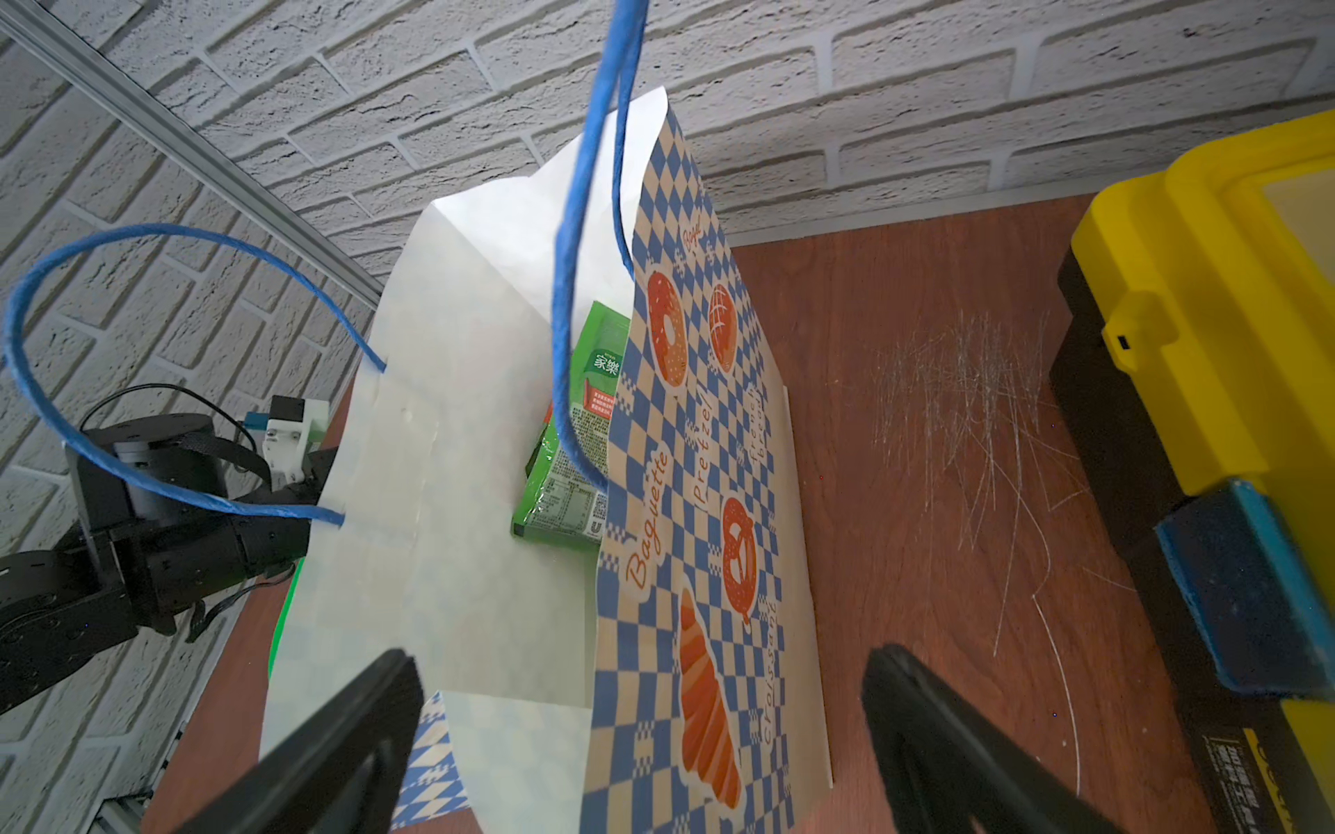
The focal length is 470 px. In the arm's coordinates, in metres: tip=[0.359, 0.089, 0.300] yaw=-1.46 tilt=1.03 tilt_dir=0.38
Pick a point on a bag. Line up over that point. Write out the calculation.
Bag: at (619, 673)
Going straight down, the gripper lands at: (813, 688)
Gap right in the image ≈ -0.021 m
Gap up in the image ≈ 0.001 m
Image right, in the arm's axes = (cos(yaw), sin(yaw)) = (cos(-1.46), sin(-1.46)) = (0.111, -0.994)
Image up, in the arm's axes = (-sin(yaw), cos(yaw)) = (0.994, 0.111)
Move = gap right × image right + gap up × image up = -0.021 × (0.111, -0.994) + 0.001 × (0.994, 0.111) = (-0.001, 0.021) m
Target = tip + move = (0.359, 0.089) + (-0.001, 0.021) = (0.358, 0.110) m
Distance to move = √((-0.001)² + 0.021²) = 0.021 m
Lined up before the move (within 0.02 m)? 0.021 ≥ 0.02, so no
